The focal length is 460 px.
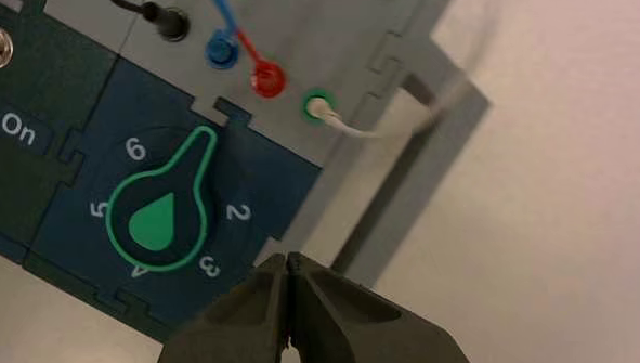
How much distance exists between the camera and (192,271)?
20.3cm

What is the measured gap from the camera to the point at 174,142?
19.3 cm

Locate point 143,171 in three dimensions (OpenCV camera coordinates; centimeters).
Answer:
(-7.8, -0.4, 19.4)

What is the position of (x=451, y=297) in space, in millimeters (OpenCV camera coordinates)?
(71, 64, 264)

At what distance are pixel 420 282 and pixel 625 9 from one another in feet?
0.522

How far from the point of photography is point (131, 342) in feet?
0.966

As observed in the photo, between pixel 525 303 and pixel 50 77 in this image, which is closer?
pixel 50 77

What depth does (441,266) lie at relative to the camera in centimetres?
25.9

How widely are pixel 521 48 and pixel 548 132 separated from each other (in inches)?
1.78

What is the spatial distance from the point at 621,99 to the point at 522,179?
0.183ft

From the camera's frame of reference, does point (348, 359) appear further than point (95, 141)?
No

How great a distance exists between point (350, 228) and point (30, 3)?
167 mm

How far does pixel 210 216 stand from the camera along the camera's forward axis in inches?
7.49

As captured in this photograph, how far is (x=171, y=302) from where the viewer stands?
205 mm

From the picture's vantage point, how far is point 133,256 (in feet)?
0.591

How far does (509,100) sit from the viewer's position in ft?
0.768

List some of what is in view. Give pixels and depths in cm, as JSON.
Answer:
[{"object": "knob", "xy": [159, 220], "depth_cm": 17.7}]
